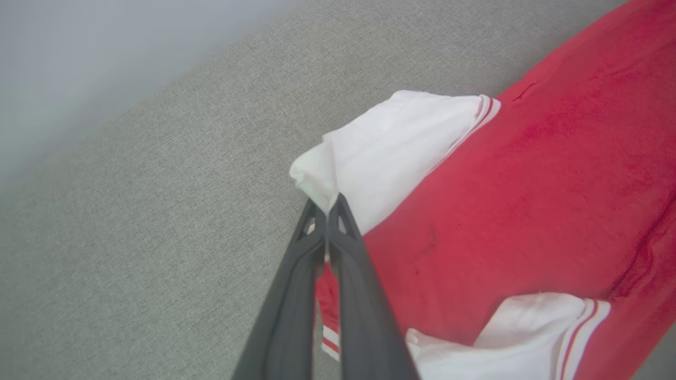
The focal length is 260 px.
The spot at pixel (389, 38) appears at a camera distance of 25.8 centimetres.
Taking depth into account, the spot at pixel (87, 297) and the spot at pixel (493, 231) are 32.7 centimetres apart.
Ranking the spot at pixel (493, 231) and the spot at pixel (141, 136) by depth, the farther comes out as the spot at pixel (141, 136).
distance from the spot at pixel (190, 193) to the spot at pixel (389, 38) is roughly 23.8 centimetres
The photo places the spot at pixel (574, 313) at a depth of 16.4 centimetres.
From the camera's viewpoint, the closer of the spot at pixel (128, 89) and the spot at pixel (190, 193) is the spot at pixel (190, 193).
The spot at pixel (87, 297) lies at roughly 19.7 centimetres from the camera.
